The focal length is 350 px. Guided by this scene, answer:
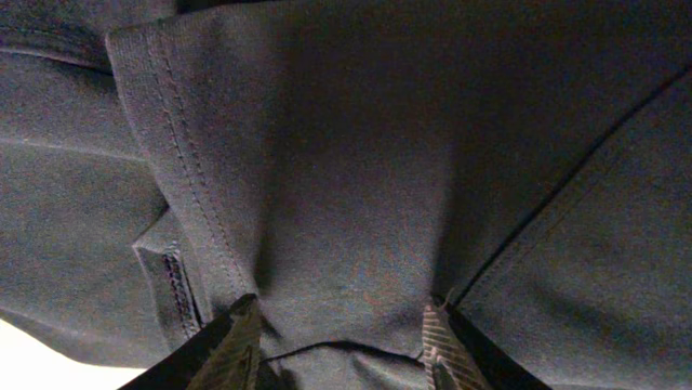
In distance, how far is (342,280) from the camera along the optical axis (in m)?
0.101

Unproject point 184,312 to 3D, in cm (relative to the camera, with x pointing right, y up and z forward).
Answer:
(-5.1, -3.8, 11.2)

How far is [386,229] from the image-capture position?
93mm

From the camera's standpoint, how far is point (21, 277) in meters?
0.123

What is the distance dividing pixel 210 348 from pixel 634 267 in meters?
0.104

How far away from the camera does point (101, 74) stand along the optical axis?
9.0cm

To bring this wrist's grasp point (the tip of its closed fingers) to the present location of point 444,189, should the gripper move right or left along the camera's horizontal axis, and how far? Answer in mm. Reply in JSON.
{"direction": "right", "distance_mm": 26}

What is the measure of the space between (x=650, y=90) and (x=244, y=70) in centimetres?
8.9

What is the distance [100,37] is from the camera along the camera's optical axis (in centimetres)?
8.5

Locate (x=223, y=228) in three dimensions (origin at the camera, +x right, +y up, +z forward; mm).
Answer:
(-33, -10, 97)

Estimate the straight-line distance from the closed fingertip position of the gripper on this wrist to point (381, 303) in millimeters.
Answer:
14

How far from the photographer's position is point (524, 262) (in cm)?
9.3

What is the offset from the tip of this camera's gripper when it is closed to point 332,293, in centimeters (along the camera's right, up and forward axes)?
(-0.3, 0.6, 0.8)

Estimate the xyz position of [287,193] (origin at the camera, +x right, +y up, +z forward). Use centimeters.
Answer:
(-1.5, 0.0, 9.2)

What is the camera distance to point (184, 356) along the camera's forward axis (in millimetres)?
61

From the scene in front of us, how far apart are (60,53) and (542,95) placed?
115 mm

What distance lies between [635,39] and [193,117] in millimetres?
98

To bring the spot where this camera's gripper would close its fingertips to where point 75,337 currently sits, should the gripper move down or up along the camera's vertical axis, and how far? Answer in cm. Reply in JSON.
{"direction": "down", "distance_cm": 2.0}

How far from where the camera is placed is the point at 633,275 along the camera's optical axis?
9.1 cm

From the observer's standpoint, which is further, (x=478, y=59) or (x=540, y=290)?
(x=540, y=290)

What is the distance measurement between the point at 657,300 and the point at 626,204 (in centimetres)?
3.0

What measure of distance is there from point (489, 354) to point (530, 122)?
5.1 cm

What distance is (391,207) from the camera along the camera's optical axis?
0.091 metres

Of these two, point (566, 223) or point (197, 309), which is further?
point (197, 309)
